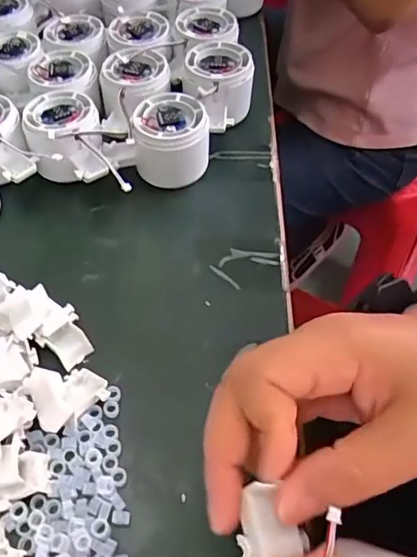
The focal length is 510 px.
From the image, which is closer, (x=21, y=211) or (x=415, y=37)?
(x=21, y=211)

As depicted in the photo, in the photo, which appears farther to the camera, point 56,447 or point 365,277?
point 365,277

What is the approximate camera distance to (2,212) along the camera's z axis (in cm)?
37.9

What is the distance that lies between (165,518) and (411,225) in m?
0.770

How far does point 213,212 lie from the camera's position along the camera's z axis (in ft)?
1.271

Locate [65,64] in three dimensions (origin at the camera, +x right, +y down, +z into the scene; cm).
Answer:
(-12.2, -18.2, 41.7)

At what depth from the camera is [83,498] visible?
262 millimetres

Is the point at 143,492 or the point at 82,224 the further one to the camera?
the point at 82,224

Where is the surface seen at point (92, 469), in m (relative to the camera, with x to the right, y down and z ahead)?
(-0.063, 0.103, 0.270)

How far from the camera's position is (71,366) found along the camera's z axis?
311 millimetres

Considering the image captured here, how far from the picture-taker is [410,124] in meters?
0.732

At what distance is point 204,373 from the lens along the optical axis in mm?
315

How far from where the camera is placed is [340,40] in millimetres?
673

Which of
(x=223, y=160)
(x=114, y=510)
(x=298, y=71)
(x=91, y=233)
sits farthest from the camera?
(x=298, y=71)

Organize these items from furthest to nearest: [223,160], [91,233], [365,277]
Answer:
1. [365,277]
2. [223,160]
3. [91,233]

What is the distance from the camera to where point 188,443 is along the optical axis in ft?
0.938

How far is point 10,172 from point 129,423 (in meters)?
0.206

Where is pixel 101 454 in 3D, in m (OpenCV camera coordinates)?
(-0.060, 0.097, 0.276)

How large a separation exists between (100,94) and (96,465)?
0.301 metres

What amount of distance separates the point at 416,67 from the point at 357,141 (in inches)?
4.58

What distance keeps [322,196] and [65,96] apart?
44.5cm

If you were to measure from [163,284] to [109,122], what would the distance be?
0.159m

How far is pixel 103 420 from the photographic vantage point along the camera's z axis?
0.289 m
